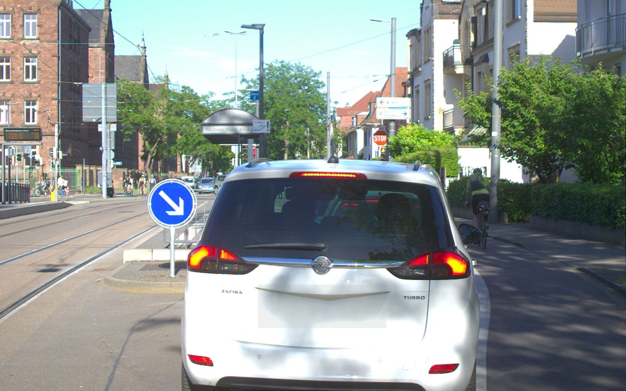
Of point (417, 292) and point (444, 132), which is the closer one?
point (417, 292)

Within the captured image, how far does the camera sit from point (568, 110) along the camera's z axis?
29.9m

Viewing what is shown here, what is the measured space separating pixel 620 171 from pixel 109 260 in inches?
587

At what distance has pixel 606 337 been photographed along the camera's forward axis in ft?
37.1

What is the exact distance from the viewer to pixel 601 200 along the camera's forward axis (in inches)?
1004

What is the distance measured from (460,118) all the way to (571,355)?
57536mm

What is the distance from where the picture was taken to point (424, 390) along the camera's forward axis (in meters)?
6.14

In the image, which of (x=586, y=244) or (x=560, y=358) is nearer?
(x=560, y=358)

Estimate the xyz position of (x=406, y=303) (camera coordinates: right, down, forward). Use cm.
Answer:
(53, 62, 625)

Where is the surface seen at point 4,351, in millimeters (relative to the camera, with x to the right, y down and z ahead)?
(-2679, 1388, 9757)

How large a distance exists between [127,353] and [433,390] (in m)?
4.11

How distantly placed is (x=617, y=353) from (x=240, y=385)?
16.5ft

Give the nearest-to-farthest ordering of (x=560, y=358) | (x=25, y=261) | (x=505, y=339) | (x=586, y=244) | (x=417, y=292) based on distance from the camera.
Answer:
(x=417, y=292), (x=560, y=358), (x=505, y=339), (x=25, y=261), (x=586, y=244)

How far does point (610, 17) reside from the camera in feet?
126

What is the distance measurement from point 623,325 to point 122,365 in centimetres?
579

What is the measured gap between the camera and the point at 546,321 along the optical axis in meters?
12.3

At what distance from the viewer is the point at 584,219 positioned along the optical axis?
27.0 metres

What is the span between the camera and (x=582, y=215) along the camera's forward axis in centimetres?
2699

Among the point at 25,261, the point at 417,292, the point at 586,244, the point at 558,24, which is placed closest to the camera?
the point at 417,292

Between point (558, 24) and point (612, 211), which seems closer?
point (612, 211)

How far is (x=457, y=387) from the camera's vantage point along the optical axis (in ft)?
20.4

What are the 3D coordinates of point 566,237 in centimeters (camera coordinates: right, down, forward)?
(619, 110, 2706)

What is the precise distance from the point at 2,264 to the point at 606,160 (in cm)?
1616
